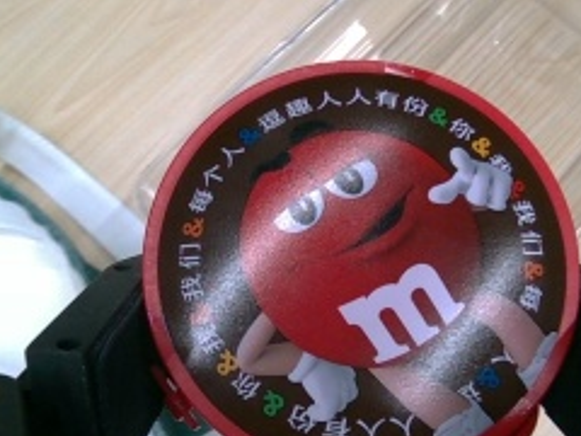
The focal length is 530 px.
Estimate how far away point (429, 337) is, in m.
0.08
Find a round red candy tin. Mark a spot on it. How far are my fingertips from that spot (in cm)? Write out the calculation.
Where the fingertips would meet: pixel (359, 297), depth ≈ 11.2 cm
Round red candy tin: pixel (364, 257), depth ≈ 8.4 cm
Ahead = object depth - fingertip depth = 8.4 - 11.2 = -2.8 cm
Right of the fingertips ≈ -0.2 cm
Down from the fingertips ≈ -0.7 cm
Distance = √(ahead² + right² + down²) = √((-2.8)² + (-0.2)² + (-0.7)²) = 2.9 cm
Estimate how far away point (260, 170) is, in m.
0.09
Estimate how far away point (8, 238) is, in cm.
22.1
